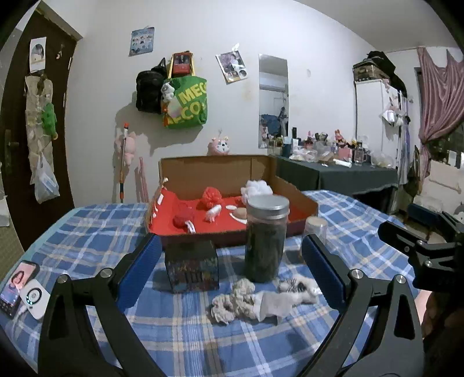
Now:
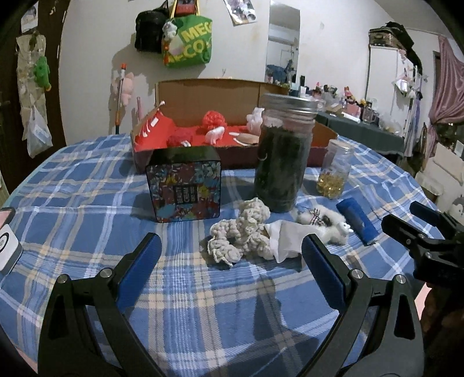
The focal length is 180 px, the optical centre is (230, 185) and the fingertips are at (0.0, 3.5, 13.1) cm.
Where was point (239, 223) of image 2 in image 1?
[231, 298]
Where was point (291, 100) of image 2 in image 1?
[268, 210]
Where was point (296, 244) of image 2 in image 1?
[272, 309]
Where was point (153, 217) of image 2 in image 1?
[170, 290]
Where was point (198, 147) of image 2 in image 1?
[200, 239]
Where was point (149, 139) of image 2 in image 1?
[158, 219]
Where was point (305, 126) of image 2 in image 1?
[282, 219]
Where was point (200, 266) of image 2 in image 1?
[207, 324]
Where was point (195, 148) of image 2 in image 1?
[199, 243]
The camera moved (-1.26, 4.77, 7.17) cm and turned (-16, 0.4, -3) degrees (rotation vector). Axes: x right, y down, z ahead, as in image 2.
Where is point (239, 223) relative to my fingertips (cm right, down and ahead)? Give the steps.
Match in image 1: (231, 298)
Lens distortion: too large to triangulate
Depth by eye ≈ 14.0 cm
Right of the camera = (x - centre x) · depth / focal length = (239 - 230) · 14.0 / 180 = 0.7 cm
Down from the camera = (y - centre y) · depth / focal length = (223 - 185) · 14.0 / 180 = 3.0 cm
Offset = (right, down, depth) - fingertips = (0.7, 3.0, 14.0) - (0.0, 3.5, 13.1) = (0.7, -0.5, 0.9) cm
Is that point where the fingertips would close? maybe
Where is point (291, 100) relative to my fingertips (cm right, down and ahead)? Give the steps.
Match in image 1: (268, 210)
Lens distortion: too large to triangulate
Depth by eye ≈ 13.9 cm
Right of the camera ≈ 5.3 cm
Down from the camera ≈ -7.5 cm
Offset = (right, down, depth) - fingertips = (5.3, -7.5, 13.9) - (0.0, 3.5, 13.1) = (5.3, -11.0, 0.8) cm
Is that point where the fingertips would close? no
